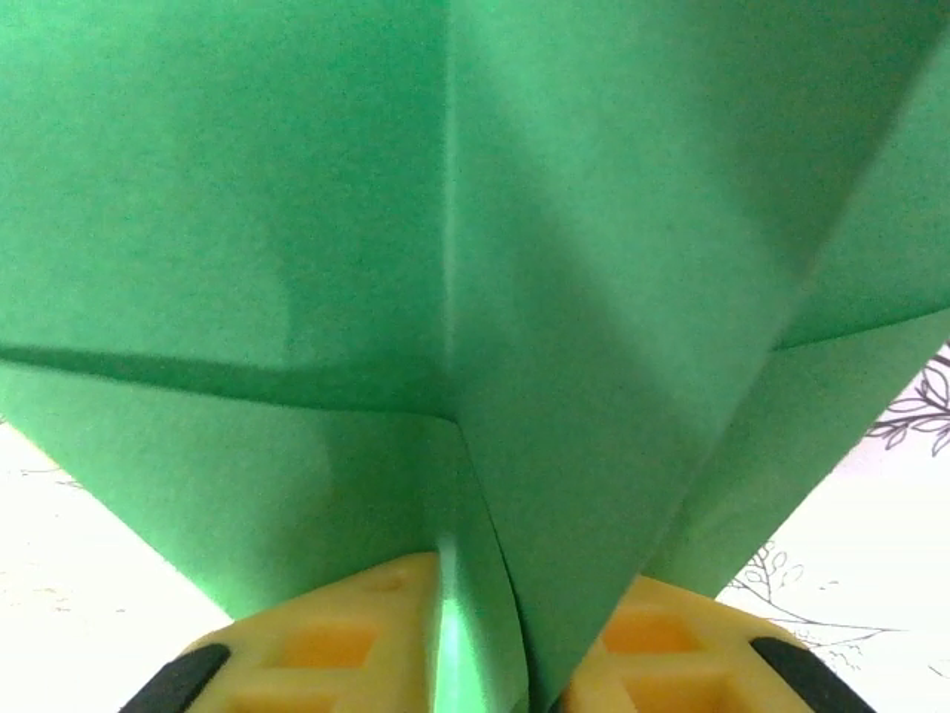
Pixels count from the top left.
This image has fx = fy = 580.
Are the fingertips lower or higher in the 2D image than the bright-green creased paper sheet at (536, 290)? lower
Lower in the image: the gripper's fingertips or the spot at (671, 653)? the spot at (671, 653)
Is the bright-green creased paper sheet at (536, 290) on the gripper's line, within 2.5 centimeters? no
